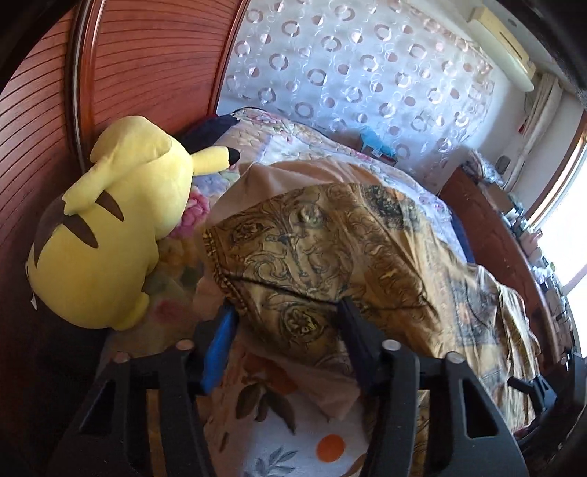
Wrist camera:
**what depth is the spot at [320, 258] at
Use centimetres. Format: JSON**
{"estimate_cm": 12.2}

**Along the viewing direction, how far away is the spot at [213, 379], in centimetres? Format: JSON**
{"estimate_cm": 6.8}

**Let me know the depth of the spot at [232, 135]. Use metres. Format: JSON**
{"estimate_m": 0.643}

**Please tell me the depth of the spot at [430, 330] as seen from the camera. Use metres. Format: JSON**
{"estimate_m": 0.101}

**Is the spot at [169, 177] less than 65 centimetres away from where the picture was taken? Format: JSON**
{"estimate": true}

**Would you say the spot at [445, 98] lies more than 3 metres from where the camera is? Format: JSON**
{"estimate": false}

